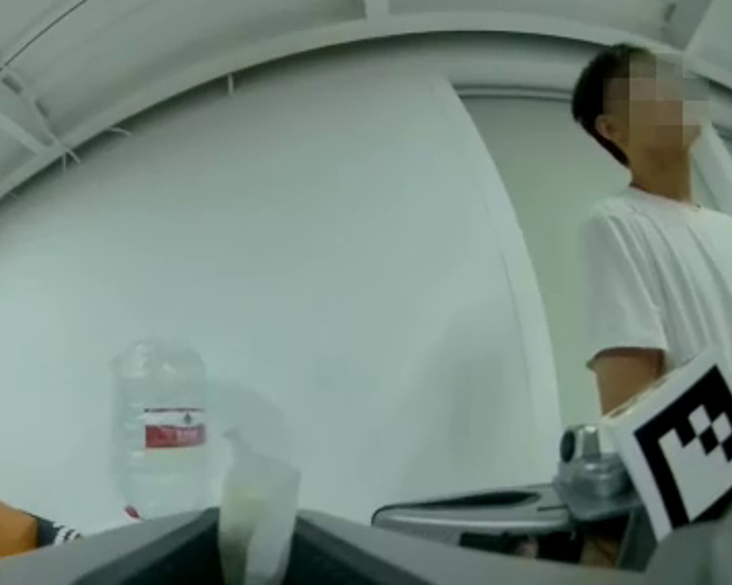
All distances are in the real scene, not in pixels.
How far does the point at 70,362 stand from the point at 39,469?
542 millimetres

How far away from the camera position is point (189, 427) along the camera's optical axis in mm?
622

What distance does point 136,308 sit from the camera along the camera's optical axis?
97.5 centimetres

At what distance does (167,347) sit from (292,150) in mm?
930

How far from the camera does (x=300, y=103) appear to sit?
1326 millimetres

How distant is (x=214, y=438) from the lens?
0.801 meters

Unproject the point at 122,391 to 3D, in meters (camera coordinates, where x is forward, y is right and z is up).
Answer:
(0.578, -0.596, -0.232)

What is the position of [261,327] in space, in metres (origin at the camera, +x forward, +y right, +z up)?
(0.947, -0.328, -0.106)

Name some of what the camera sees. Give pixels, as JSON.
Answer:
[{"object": "sachet", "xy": [257, 522]}]

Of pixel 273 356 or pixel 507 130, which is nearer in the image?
pixel 273 356

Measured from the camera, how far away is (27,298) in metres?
1.005

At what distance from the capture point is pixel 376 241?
106.5 cm

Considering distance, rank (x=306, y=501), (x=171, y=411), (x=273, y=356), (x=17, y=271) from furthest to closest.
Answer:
(x=17, y=271) > (x=273, y=356) > (x=306, y=501) > (x=171, y=411)

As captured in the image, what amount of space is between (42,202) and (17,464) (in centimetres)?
161.0

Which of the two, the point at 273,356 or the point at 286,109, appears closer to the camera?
the point at 273,356

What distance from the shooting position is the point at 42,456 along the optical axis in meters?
0.713

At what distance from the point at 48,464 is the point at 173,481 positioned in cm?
91.0

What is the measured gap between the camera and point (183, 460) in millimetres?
586
